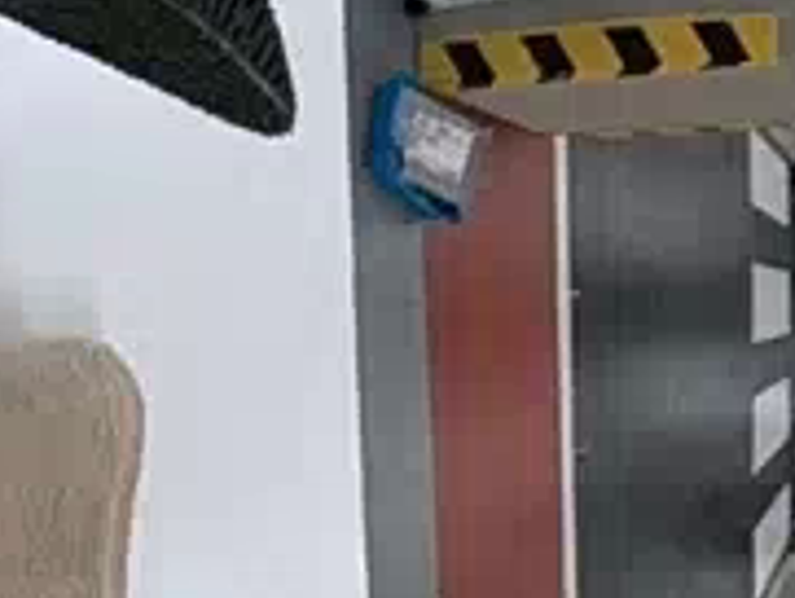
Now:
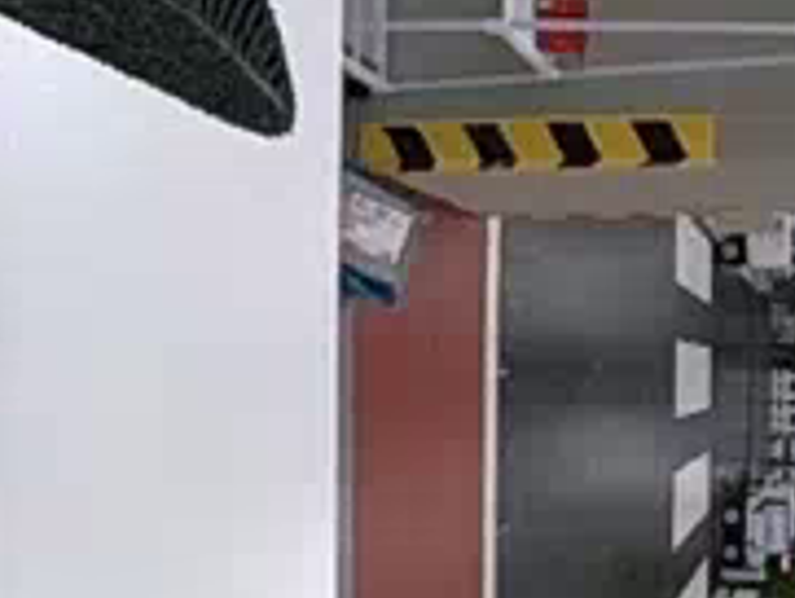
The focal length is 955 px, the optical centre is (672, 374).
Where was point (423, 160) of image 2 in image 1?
[483, 76]
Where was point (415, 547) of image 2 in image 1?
[492, 468]
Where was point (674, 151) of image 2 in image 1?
[736, 54]
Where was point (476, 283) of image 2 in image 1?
[544, 205]
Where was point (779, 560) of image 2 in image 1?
out of view
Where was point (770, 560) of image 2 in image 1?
out of view
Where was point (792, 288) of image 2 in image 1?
out of view
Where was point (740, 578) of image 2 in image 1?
out of view
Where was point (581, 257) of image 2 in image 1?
[651, 179]
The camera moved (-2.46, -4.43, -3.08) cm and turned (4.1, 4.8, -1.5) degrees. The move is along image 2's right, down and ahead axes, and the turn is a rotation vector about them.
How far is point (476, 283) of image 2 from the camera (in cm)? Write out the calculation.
In image 1: (544, 205)
Lens distortion: small
Without the rotation = (544, 205) rotated by (-4.1, -4.8, 1.5) degrees = (467, 268)
Shift in y = 268 - 283 = -15 px
Pixels from centre = 268 - 374 = -106 px
Depth = (focal length * move down - pixels from centre * move ahead) / shift = (955 * (-4.43) - (-106) * (-3.08)) / (-15) = (-4230.65 - 326.48) / (-15) = -4557.13 / (-15) = 303.8 cm
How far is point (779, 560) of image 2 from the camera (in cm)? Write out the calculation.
In image 1: out of view, so can't triangulate
Depth by eye ≈ 957.0 cm
